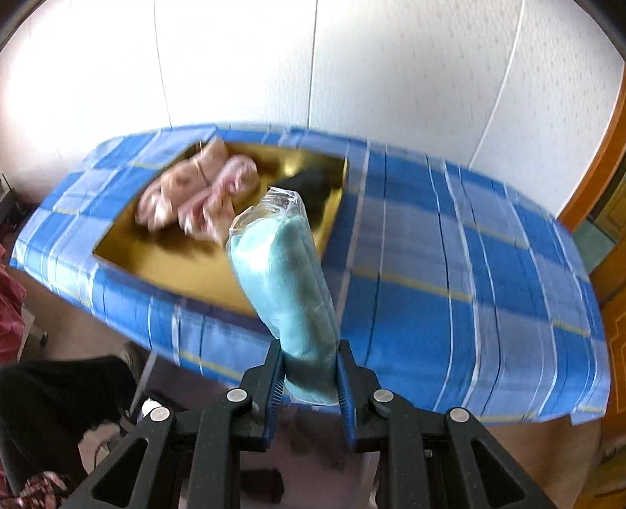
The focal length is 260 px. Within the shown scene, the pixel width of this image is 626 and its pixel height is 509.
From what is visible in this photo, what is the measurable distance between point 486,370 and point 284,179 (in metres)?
0.357

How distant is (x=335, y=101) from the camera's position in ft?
1.585

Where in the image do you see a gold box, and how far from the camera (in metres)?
(182,263), 0.296 metres

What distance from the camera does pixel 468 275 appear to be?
1.034 feet

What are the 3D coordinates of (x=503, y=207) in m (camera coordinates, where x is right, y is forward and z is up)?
(0.409, 0.435, 0.113)

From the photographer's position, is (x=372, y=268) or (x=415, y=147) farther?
(x=415, y=147)

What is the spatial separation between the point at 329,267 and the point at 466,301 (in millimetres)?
187

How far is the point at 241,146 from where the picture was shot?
1.324 ft

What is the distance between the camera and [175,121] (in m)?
0.573

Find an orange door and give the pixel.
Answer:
(621, 280)

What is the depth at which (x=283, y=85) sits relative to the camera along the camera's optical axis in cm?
47.2

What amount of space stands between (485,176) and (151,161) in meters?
0.801

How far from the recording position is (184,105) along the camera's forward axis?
0.531 metres

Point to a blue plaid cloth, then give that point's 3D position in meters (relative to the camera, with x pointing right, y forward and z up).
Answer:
[460,280], at (0.202, 0.309, -0.031)

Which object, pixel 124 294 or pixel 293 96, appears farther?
pixel 293 96

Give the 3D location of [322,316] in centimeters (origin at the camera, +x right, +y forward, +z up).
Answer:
(0.4, 10.2, -2.5)

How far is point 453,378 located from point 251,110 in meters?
0.643

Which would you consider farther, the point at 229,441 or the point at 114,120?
the point at 114,120

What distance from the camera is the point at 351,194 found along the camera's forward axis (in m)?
0.401

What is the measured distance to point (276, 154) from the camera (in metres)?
0.404
